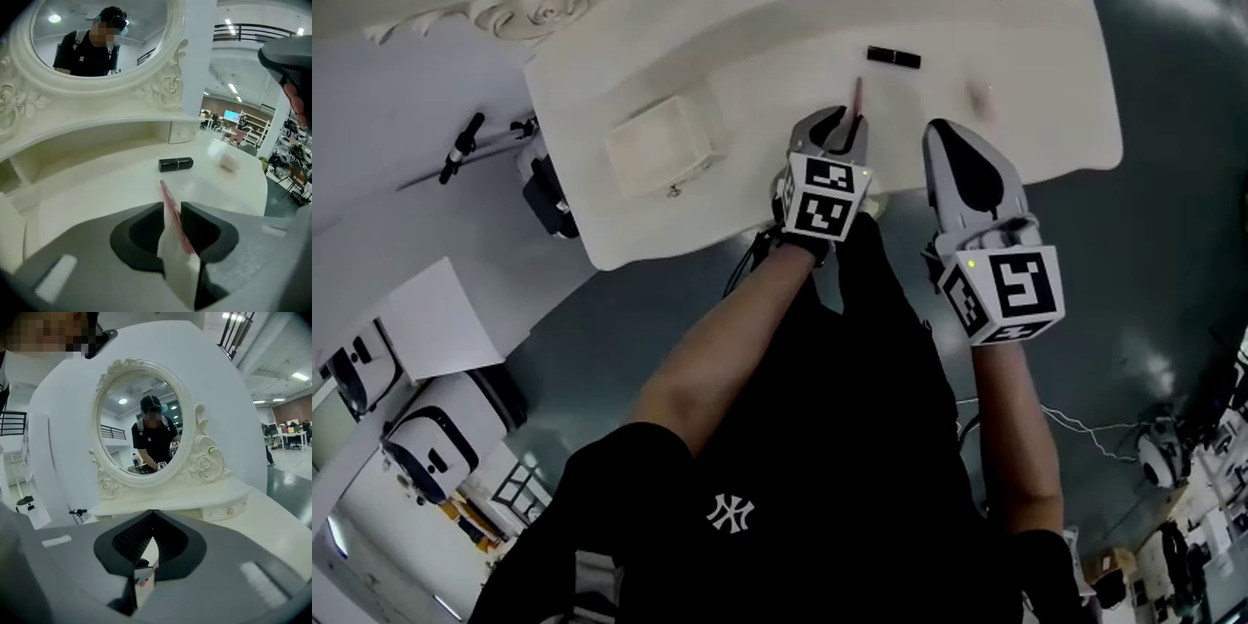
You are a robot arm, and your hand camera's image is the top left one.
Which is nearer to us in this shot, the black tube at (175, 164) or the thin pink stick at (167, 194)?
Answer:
The nearer one is the thin pink stick.
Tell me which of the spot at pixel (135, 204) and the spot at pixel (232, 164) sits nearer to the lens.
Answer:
It looks like the spot at pixel (135, 204) is nearer.
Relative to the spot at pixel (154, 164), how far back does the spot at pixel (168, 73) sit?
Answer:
Depth difference is 68 millimeters.
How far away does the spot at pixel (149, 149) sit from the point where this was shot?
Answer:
Around 258 millimeters.
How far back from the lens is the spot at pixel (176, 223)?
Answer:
It's roughly 102 millimeters from the lens.
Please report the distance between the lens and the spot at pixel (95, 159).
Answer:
Roughly 204 millimeters from the viewpoint.
